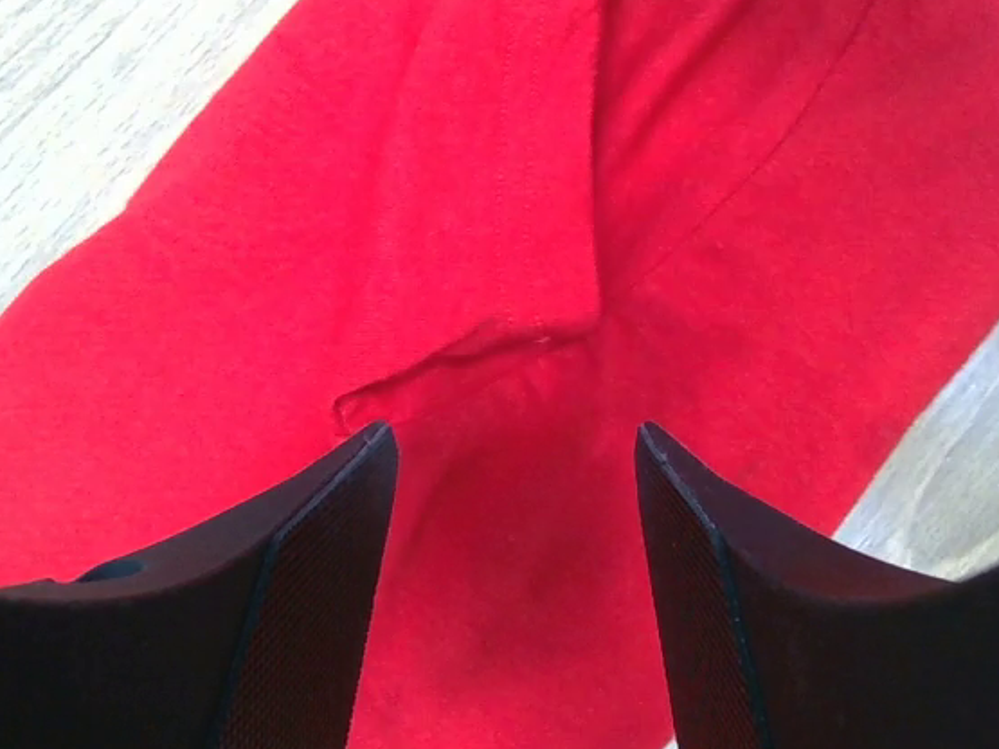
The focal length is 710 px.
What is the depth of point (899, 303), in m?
0.177
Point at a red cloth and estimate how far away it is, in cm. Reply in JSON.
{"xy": [562, 177], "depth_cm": 17.1}
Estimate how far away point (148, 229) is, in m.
0.180
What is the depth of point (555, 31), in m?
0.167
